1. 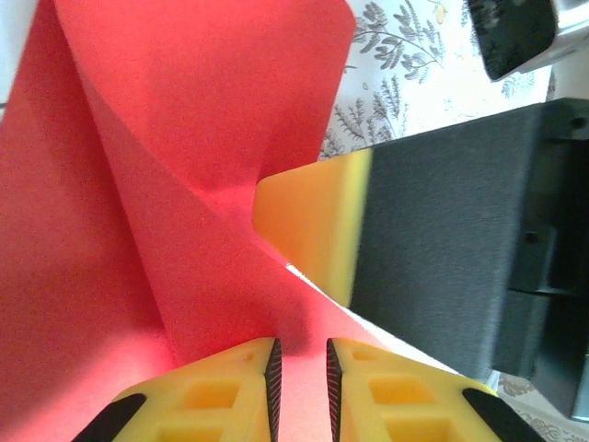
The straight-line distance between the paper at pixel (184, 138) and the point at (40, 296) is 2.0 inches.
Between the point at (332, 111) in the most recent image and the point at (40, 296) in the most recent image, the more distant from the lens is the point at (332, 111) in the most recent image.
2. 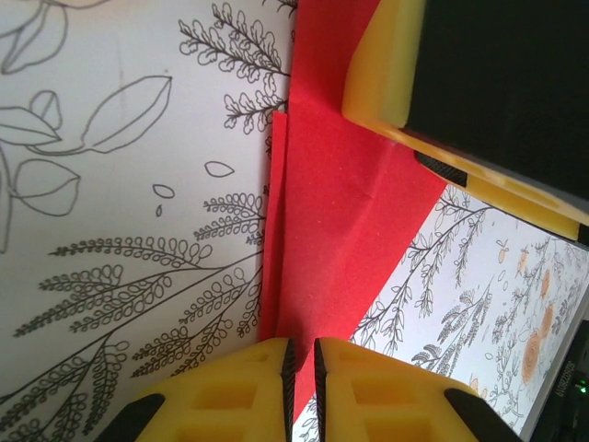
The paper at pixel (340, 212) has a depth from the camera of 4.0 inches.
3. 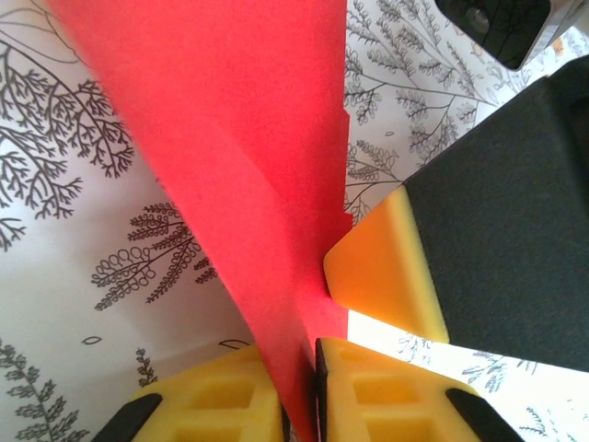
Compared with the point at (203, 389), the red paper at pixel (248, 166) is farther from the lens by 0.9 inches.
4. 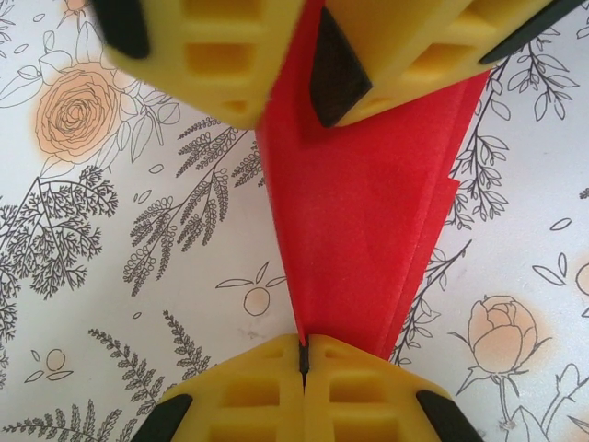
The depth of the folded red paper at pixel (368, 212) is 4.0 inches.
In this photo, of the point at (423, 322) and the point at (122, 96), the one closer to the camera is the point at (423, 322).
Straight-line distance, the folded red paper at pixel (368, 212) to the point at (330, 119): 1.1 inches.
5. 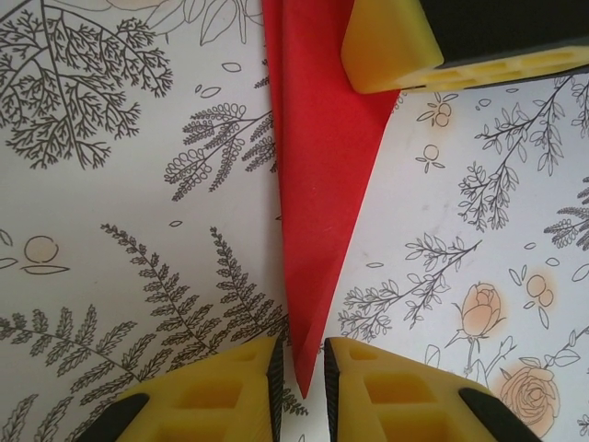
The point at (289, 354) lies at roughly 4.2 inches from the camera.
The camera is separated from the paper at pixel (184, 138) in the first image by 3.9 inches.
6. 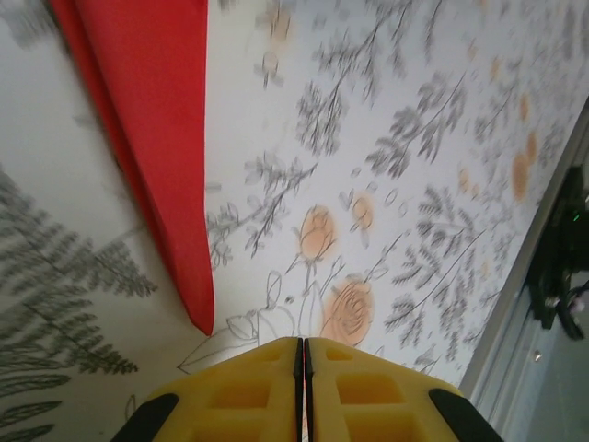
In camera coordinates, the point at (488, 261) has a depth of 9.5 inches.
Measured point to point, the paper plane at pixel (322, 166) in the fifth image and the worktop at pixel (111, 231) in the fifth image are 2.5 inches apart.
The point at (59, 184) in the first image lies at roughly 3.0 inches from the camera.
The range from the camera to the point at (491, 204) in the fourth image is 3.8 inches.
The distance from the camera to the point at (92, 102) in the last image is 3.1 inches.
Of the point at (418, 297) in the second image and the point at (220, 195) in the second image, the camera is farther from the point at (418, 297) in the second image.
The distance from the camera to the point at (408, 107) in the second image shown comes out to 2.4 inches.
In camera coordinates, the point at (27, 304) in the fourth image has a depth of 4.9 inches.
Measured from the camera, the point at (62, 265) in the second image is 2.4 inches away.
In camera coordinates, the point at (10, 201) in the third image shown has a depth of 2.8 inches.
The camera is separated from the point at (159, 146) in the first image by 3.7 inches.
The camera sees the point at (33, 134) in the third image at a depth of 3.0 inches.
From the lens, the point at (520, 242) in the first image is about 3.1 inches away.
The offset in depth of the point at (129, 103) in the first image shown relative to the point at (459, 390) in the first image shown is 0.9 inches.
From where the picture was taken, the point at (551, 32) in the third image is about 4.1 inches away.
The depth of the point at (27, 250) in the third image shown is 2.8 inches.
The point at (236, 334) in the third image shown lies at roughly 3.7 inches from the camera.
